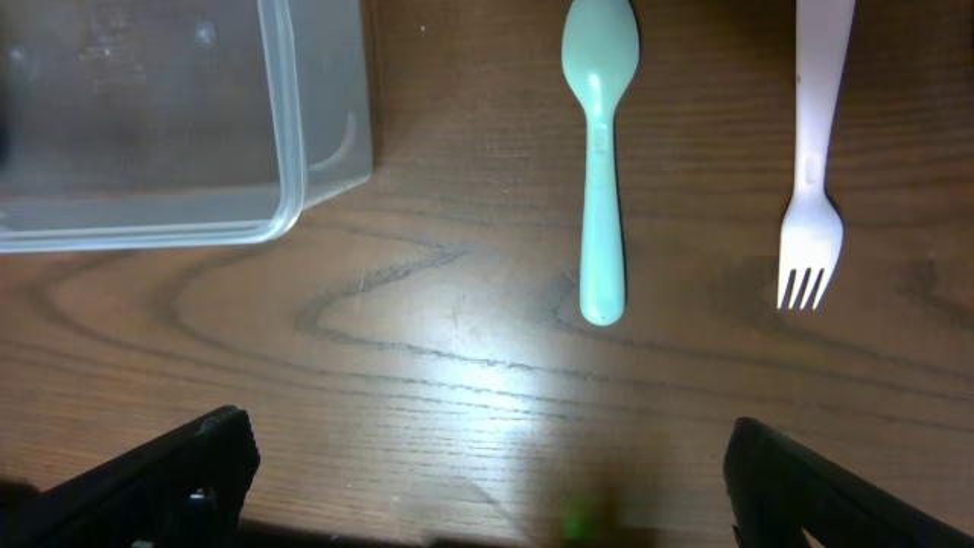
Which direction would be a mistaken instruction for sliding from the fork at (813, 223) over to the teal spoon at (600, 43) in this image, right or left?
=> right
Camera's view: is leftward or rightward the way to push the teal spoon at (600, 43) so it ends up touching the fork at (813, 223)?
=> rightward
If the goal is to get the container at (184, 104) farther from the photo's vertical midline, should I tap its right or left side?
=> right
